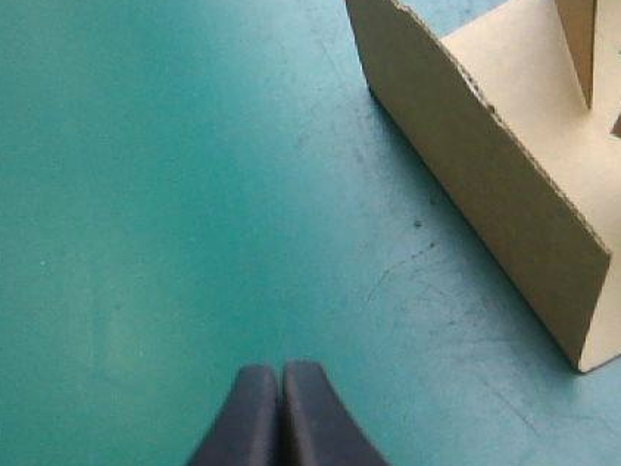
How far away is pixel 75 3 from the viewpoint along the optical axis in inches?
18.90

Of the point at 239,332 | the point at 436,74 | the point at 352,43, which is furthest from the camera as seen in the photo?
the point at 352,43

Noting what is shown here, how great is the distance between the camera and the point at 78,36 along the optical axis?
46.4 cm

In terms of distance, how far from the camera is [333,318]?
329 millimetres

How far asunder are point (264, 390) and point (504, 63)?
307 millimetres

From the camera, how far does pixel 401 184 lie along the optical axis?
0.355 metres

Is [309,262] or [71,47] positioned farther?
[71,47]

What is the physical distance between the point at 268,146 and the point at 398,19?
4.97 inches

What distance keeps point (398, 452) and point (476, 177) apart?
0.375ft

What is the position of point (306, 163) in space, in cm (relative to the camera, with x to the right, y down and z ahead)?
(-0.2, -3.6, 37.4)

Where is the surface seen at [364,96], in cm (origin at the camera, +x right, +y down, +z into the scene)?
(2.8, -7.2, 38.6)

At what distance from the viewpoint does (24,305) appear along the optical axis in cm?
37.2

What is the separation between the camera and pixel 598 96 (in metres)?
0.351

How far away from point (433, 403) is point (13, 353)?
20.7 cm

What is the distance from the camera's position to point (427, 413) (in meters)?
0.300

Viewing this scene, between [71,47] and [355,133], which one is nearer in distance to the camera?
[355,133]

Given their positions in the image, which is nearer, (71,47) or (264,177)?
(264,177)

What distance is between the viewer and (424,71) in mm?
281

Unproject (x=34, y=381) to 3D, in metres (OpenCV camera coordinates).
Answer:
(-0.134, 0.072, 0.349)

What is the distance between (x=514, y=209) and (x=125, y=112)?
0.246 m

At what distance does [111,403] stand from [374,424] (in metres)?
0.122

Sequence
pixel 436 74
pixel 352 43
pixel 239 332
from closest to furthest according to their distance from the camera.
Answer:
pixel 436 74
pixel 239 332
pixel 352 43

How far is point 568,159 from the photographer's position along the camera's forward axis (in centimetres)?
34.0
